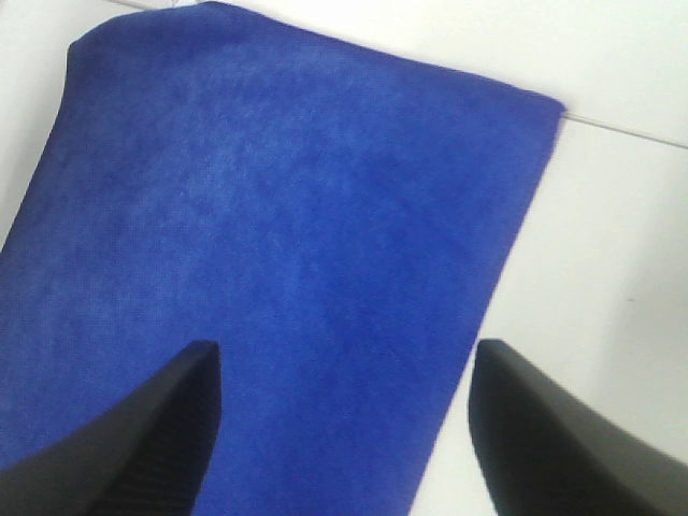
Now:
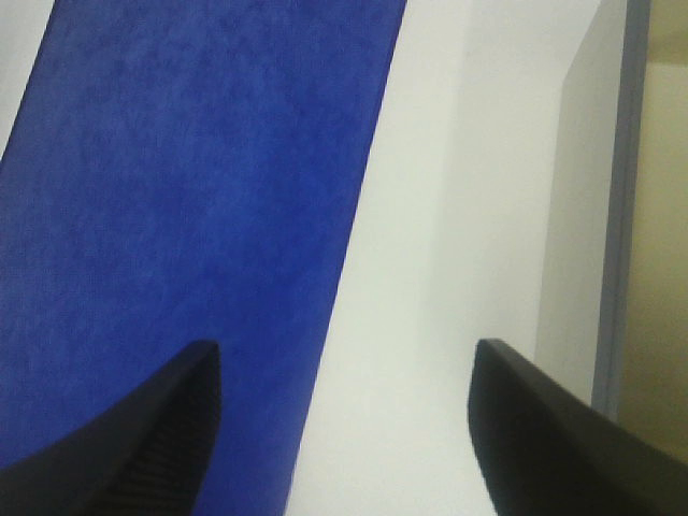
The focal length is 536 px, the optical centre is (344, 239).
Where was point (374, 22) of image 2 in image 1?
[476, 244]
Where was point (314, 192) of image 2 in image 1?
[343, 500]
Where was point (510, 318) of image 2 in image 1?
out of view
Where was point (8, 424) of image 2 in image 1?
out of view
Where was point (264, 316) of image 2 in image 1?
out of view
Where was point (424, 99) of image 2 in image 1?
hidden
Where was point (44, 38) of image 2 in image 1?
[42, 183]
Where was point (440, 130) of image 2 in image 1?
hidden
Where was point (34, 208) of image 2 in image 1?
out of view
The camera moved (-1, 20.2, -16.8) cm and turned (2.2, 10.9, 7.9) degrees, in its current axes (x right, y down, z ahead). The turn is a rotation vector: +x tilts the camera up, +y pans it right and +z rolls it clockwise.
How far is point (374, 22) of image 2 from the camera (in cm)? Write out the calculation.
Same point in image 1: (476, 244)
Lens distortion: small
Corrected for the turn = (476, 244) rotated by (-2.2, -10.9, -7.9) degrees = (373, 253)
Disparity in y = 253 - 22 = 231 px
Pixels from centre = 253 - 239 = 14 px
Depth = (focal length * move down - pixels from centre * move ahead) / disparity = (536 * 20.2 - 14 * (-16.8)) / 231 = (10827.2 - (-235.2)) / 231 = 11062.4 / 231 = 47.9 cm
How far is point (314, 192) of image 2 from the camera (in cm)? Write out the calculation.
Same point in image 1: (343, 500)
Lens distortion: small
Corrected for the turn = (343, 500) rotated by (-2.2, -10.9, -7.9) degrees = (278, 534)
Disparity in y = 534 - 192 = 342 px
Pixels from centre = 534 - 239 = 295 px
Depth = (focal length * move down - pixels from centre * move ahead) / disparity = (536 * 20.2 - 295 * (-16.8)) / 342 = (10827.2 - (-4956)) / 342 = 15783.2 / 342 = 46.1 cm
